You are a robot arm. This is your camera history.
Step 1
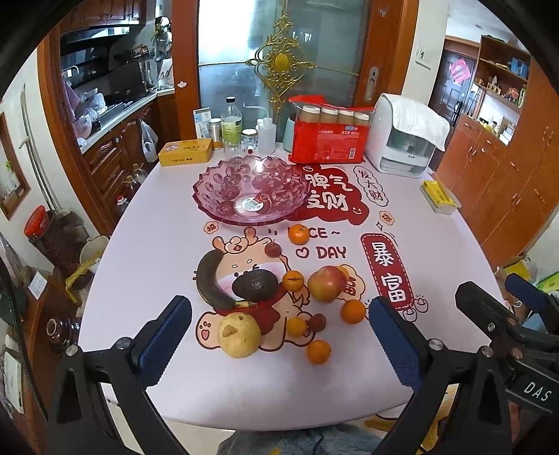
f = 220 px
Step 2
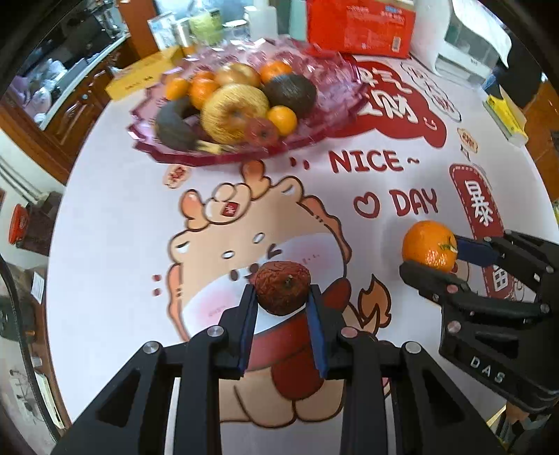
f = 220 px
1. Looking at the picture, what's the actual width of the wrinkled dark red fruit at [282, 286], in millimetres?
32
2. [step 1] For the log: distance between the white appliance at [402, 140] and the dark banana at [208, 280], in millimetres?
742
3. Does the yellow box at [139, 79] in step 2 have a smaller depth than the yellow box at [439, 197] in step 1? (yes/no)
Yes.
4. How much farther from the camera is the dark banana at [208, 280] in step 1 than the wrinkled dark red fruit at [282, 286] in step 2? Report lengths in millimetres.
259
